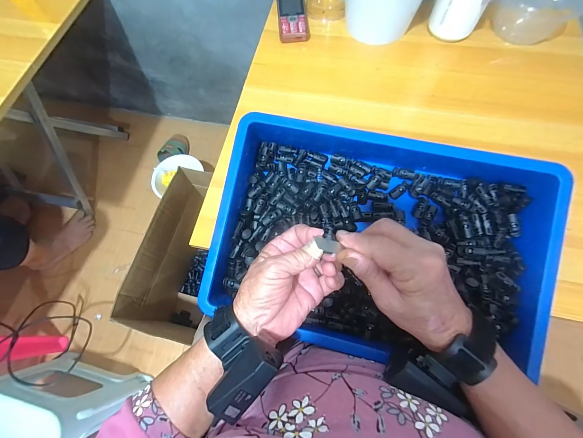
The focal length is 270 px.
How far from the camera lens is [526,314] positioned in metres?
0.297

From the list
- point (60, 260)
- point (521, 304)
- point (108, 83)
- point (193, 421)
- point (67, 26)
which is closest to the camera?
point (193, 421)

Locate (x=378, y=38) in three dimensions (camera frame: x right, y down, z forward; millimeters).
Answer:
(170, -352, 530)

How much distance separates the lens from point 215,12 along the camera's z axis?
669mm

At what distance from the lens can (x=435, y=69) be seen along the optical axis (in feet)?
1.666

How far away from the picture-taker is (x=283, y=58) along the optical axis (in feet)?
1.749

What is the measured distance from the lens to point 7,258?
0.626 meters

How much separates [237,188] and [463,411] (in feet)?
1.081

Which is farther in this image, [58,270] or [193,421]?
[58,270]

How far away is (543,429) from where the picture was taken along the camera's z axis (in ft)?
0.745

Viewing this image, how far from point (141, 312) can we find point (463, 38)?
0.901m

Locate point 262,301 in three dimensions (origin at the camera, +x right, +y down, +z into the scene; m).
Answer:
(-0.028, 0.078, 0.259)

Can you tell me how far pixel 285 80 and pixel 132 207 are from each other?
0.757m

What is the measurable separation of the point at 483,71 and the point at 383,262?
0.485 metres

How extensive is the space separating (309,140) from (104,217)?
3.136ft

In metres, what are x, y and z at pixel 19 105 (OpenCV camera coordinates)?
(-0.701, -0.292, 0.691)

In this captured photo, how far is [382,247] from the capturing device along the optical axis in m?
0.246

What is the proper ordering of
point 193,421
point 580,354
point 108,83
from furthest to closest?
point 108,83
point 580,354
point 193,421

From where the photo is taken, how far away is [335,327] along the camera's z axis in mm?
313

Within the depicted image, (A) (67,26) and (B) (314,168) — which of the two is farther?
(A) (67,26)

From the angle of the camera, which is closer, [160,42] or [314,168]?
[314,168]

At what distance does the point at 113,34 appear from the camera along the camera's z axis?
0.804 m

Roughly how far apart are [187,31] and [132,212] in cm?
61.3
